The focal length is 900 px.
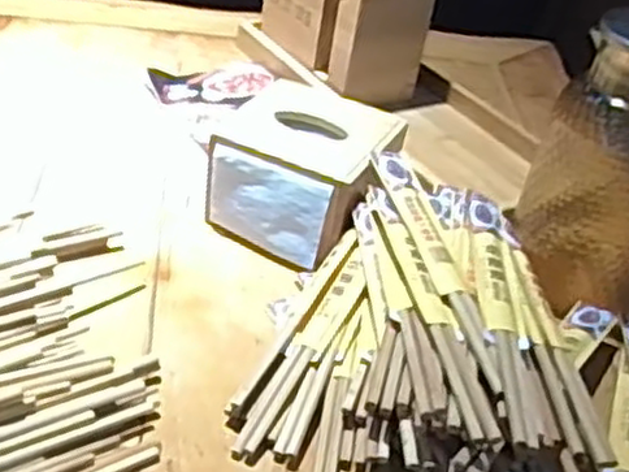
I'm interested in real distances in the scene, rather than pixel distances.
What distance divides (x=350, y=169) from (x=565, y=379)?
0.23 m

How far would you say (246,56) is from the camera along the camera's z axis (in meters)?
1.04

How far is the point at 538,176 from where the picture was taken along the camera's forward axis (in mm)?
717

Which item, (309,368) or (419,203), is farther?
(419,203)

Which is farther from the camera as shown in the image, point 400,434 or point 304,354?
point 304,354

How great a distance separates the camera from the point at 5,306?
1.897ft

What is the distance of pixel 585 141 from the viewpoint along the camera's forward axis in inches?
27.25

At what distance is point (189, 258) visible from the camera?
2.359 feet

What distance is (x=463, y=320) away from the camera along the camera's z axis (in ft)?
1.89

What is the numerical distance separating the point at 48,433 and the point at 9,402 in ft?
0.10

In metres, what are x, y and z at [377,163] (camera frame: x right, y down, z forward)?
(0.047, -0.054, 0.697)

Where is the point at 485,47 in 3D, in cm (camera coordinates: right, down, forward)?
(21.4, -23.7, 119.7)

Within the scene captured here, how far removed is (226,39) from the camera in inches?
42.61

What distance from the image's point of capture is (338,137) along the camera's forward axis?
732 mm

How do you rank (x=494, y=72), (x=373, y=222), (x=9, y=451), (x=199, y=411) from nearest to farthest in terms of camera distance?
(x=9, y=451)
(x=199, y=411)
(x=373, y=222)
(x=494, y=72)

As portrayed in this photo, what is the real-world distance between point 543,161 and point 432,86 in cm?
32.2

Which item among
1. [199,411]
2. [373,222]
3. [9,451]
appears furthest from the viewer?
[373,222]

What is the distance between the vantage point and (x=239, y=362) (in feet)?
2.04

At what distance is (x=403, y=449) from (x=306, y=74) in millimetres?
537

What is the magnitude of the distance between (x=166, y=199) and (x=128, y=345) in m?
0.21

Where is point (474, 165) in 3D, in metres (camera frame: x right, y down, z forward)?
(0.150, -0.065, 0.879)

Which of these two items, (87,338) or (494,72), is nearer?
(87,338)

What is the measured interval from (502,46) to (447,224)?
604mm
